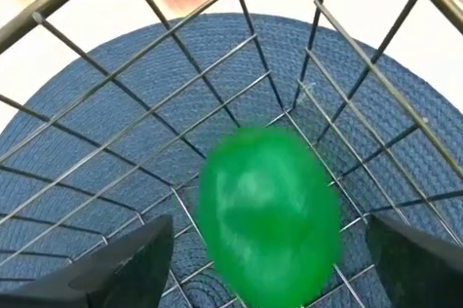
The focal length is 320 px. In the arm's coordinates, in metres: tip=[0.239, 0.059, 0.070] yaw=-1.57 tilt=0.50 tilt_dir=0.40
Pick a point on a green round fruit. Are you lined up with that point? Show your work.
Green round fruit: at (267, 219)
Spot straight below the gripper: (272, 224)
Error right in the picture ≈ -0.002 m
Error up in the picture ≈ 0.002 m
Picture right, in the arm's axes = (cos(yaw), sin(yaw)) = (cos(-1.57), sin(-1.57)) = (0.001, -1.000)
Picture up, in the arm's axes = (-sin(yaw), cos(yaw)) = (1.000, 0.001)
Move = error right × picture right + error up × picture up = -0.002 × (0.001, -1.000) + 0.002 × (1.000, 0.001) = (0.002, 0.002) m
Goal = tip + move = (0.239, 0.059) + (0.002, 0.002) = (0.241, 0.061) m
Distance to move = √(0.002² + 0.002²) = 0.003 m
Lined up (within 0.02 m)? 0.003 < 0.02, so yes
